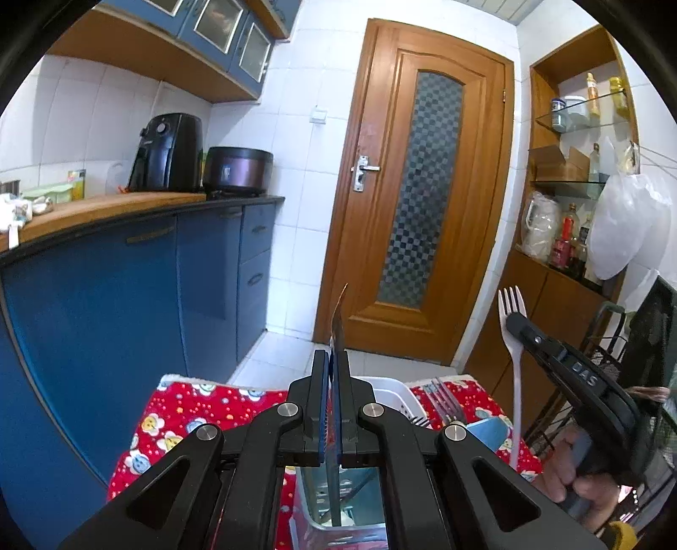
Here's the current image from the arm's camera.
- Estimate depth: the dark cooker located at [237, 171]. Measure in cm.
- 94.5 cm
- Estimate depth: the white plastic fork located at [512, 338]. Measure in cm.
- 18.1 cm
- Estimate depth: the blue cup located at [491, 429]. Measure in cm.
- 19.2 cm
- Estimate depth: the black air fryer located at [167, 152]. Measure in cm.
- 61.1 cm
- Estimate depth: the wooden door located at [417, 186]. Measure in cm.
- 116.1 cm
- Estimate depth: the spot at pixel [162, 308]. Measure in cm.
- 55.3 cm
